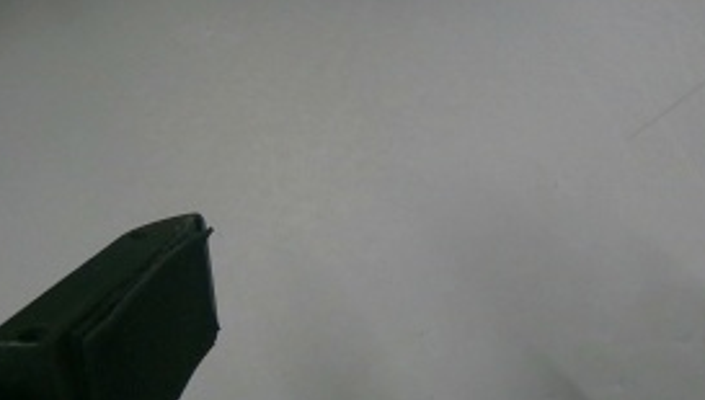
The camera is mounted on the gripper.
**Which is the more distant of the point at (468, 264) and the point at (163, 138)?**
point at (163, 138)

**Distance of the point at (161, 357) from the lens? Give it in cm. Digits only.**
8

**Depth ordering question: the point at (582, 47) in front of the point at (520, 347) relative to the camera?**
No

**Which is further into the scene, the point at (3, 329) or the point at (324, 148)?**
point at (324, 148)

**What distance is there between the point at (324, 148) and the point at (163, 138)? Give it in cm. Digits only.**
6

**How long would a straight line from the point at (582, 47) to the point at (3, 329) be? Give it in cm. Digits only.**
20

